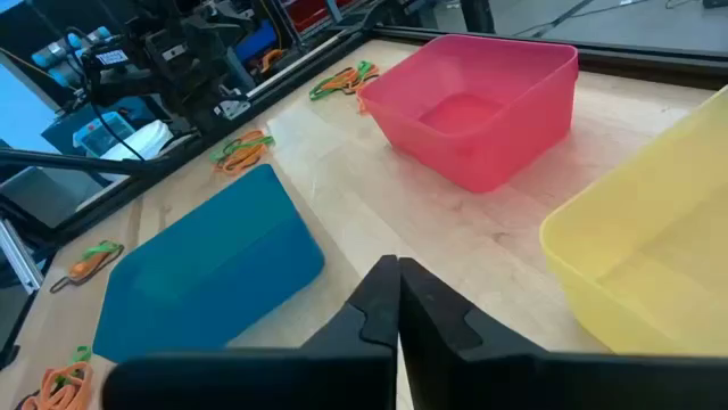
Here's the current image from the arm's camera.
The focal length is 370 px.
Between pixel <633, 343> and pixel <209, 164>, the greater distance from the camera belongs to pixel <209, 164>.
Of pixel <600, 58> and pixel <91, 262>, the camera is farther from pixel <91, 262>.
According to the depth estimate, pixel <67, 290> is 525 millimetres from the camera.
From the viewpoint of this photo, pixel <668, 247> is 212 millimetres away.
